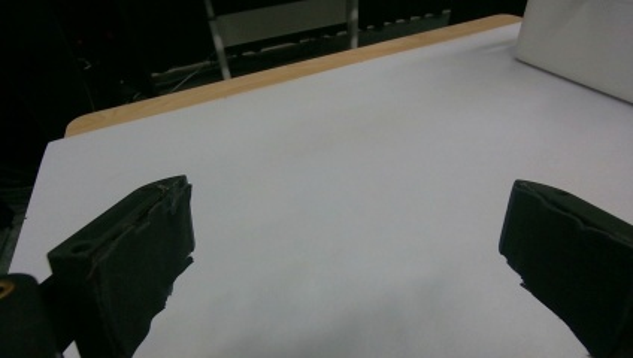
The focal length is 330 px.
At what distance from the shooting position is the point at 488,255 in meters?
0.215

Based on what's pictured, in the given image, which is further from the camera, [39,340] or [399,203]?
[399,203]

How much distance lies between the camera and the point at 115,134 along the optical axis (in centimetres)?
35.7

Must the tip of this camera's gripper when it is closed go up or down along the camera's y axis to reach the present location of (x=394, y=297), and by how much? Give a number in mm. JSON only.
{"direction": "down", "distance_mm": 65}

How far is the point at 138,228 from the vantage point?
0.068m

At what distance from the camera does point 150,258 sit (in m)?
0.071

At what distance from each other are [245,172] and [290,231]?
8.4 centimetres

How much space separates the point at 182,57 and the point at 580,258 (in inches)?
88.96

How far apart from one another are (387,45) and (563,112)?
299 millimetres

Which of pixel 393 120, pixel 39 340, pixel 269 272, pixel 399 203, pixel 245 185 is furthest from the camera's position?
pixel 393 120

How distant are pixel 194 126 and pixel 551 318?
0.353 metres

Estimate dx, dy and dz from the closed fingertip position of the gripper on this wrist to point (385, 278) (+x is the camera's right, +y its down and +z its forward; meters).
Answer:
(0.035, 0.056, 0.095)

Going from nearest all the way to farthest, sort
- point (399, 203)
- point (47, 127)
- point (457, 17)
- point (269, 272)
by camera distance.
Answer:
point (269, 272) → point (399, 203) → point (47, 127) → point (457, 17)

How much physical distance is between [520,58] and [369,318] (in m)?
0.416

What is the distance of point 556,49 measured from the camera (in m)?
0.383

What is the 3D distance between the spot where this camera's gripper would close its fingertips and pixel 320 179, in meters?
0.168

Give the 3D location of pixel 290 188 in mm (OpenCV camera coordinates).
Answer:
(-22, 8, 276)

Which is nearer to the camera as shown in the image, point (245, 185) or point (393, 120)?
point (245, 185)

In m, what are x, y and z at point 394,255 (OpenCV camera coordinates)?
(0.053, 0.052, 0.220)

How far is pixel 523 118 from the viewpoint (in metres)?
0.334

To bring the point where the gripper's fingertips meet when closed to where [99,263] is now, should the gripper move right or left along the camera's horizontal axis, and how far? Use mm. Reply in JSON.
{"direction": "left", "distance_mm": 48}

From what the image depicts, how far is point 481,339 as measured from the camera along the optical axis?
0.177m

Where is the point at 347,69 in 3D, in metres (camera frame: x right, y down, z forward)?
(0.042, -0.154, 0.452)

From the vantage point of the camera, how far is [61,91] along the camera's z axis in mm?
1164

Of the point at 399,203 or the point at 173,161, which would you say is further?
the point at 173,161

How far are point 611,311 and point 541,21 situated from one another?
44.1 centimetres

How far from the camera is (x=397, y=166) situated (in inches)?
11.37
